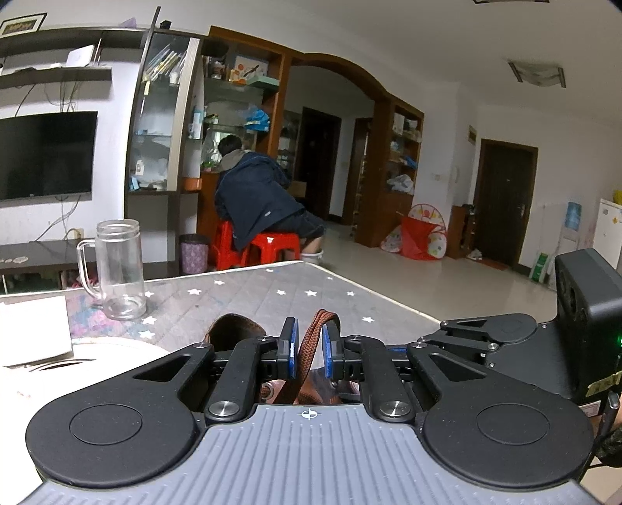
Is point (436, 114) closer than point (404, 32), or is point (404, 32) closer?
point (404, 32)

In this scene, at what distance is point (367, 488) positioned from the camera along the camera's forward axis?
3.8 cm

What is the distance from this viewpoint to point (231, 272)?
0.624 metres

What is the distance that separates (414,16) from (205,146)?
254.0cm

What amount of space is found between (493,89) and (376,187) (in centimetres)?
254.0

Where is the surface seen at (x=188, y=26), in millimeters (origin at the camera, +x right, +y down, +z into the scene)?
(-993, -1880, 1681)

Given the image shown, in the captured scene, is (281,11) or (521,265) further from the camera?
(521,265)

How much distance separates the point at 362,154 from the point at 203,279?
14.350ft

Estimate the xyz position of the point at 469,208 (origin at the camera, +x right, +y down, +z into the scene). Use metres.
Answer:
(2.447, -0.711, 3.906)

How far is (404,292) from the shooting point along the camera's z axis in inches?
96.49

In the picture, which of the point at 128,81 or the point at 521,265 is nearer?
the point at 128,81

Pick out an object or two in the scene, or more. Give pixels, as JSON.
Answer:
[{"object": "brown lace", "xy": [307, 349]}]

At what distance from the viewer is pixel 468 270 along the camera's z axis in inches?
136.69

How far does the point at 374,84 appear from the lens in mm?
3089

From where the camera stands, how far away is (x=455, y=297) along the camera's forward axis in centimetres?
245.2

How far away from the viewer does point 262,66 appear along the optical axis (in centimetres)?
242.5

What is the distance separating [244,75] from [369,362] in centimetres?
295.1

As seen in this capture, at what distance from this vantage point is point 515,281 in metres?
3.249
